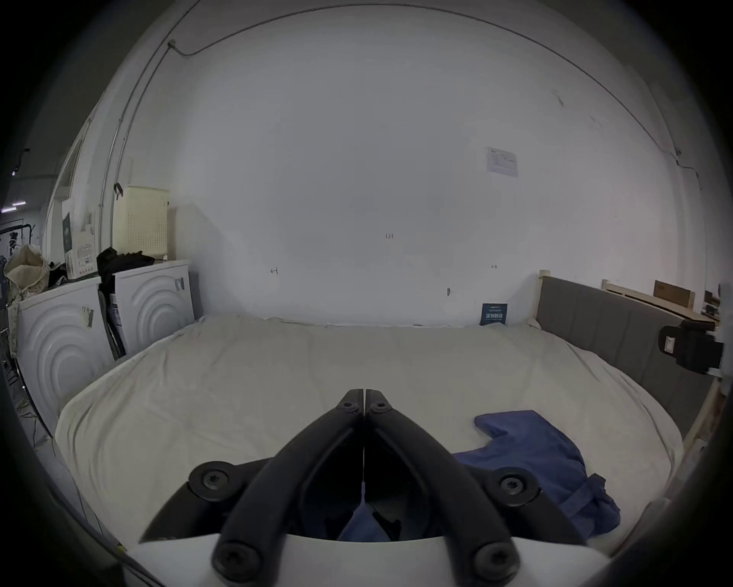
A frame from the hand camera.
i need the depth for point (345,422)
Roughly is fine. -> 8 cm, roughly.
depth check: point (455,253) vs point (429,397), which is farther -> It's point (455,253).
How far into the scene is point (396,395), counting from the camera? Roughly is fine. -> Maybe 54 cm.
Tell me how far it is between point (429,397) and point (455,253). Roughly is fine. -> Somewhere around 81 cm.
